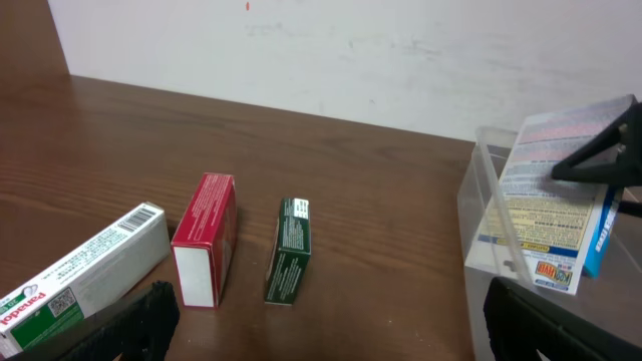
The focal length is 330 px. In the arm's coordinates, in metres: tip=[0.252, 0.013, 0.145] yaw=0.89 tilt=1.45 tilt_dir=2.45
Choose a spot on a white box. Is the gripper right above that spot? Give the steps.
White box: at (92, 276)
Where the gripper would land: below the image
Error right in the image: about -0.142 m
Error up in the image: about 0.087 m
Image right, in the arm's axes = (cos(yaw), sin(yaw)) = (cos(0.89), sin(0.89)) = (0.629, 0.777)
Image up, in the arm's axes = (-sin(yaw), cos(yaw)) = (-0.777, 0.629)
Move = error right * image right + error up * image up = -0.142 * (0.629, 0.777) + 0.087 * (-0.777, 0.629) = (-0.157, -0.056) m
Target = tip + move = (0.252, 0.013) + (-0.157, -0.056) = (0.095, -0.043) m
Distance to move = sqrt((-0.157)^2 + (-0.056)^2) = 0.167 m
Lined up (within 0.02 m)? 0.167 >= 0.02, so no
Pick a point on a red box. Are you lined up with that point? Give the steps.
Red box: at (204, 242)
Where the gripper would land: below the image
Error right in the image: about -0.069 m
Error up in the image: about 0.101 m
Image right, in the arm's axes = (cos(yaw), sin(yaw)) = (cos(0.89), sin(0.89)) = (0.629, 0.777)
Image up, in the arm's axes = (-sin(yaw), cos(yaw)) = (-0.777, 0.629)
Move = error right * image right + error up * image up = -0.069 * (0.629, 0.777) + 0.101 * (-0.777, 0.629) = (-0.122, 0.010) m
Target = tip + move = (0.252, 0.013) + (-0.122, 0.010) = (0.130, 0.023) m
Distance to move = sqrt((-0.122)^2 + 0.010^2) = 0.122 m
Lined up (within 0.02 m)? 0.122 >= 0.02, so no
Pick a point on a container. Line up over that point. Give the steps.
Container: at (605, 302)
Where the gripper would land: below the image
Error right in the image: about 0.305 m
Error up in the image: about 0.141 m
Image right, in the arm's axes = (cos(yaw), sin(yaw)) = (cos(0.89), sin(0.89)) = (0.629, 0.777)
Image up, in the arm's axes = (-sin(yaw), cos(yaw)) = (-0.777, 0.629)
Move = error right * image right + error up * image up = 0.305 * (0.629, 0.777) + 0.141 * (-0.777, 0.629) = (0.082, 0.326) m
Target = tip + move = (0.252, 0.013) + (0.082, 0.326) = (0.334, 0.339) m
Distance to move = sqrt(0.082^2 + 0.326^2) = 0.336 m
Lined up already (within 0.02 m)? 0.336 >= 0.02, so no
